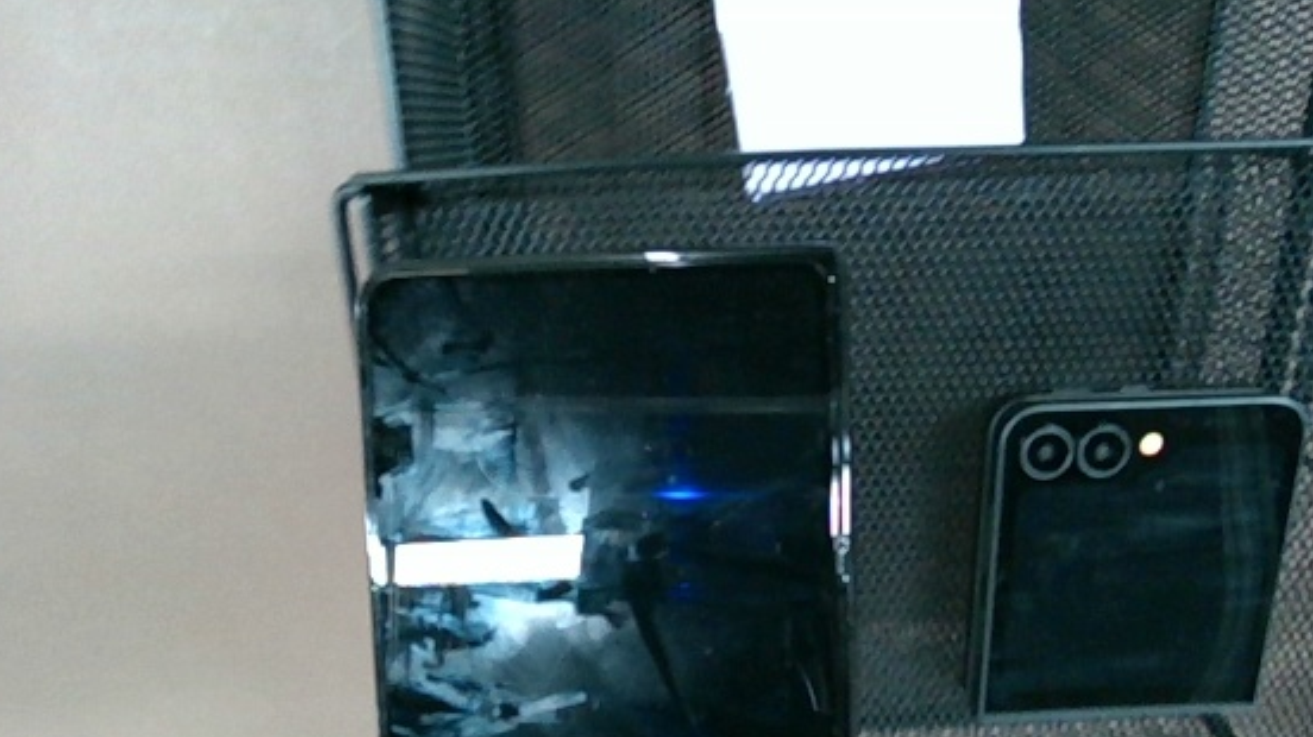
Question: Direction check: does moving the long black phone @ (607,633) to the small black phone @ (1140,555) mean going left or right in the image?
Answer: right

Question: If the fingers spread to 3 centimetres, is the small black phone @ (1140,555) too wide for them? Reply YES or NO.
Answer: YES

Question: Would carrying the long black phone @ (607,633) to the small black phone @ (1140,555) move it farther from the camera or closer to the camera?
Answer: farther

